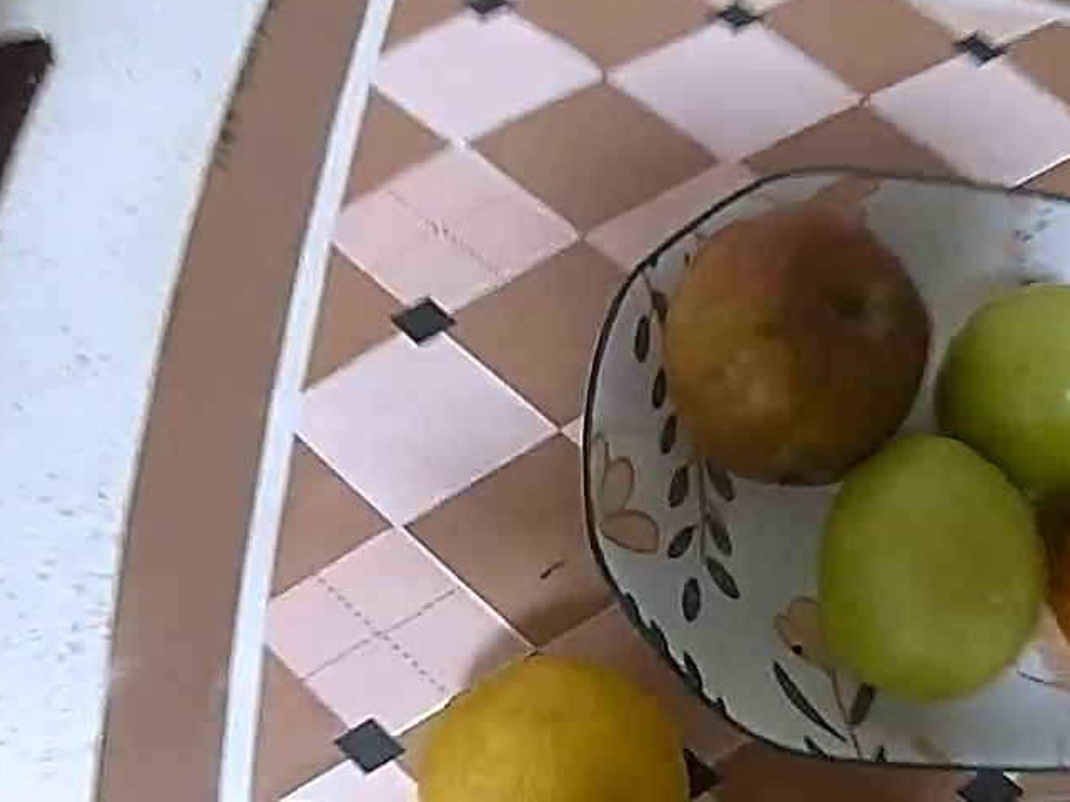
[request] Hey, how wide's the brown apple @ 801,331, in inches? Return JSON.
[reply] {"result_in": 2.4}
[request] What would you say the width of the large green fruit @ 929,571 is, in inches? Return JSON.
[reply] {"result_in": 2.0}
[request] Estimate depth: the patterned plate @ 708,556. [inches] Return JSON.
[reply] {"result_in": 10.3}
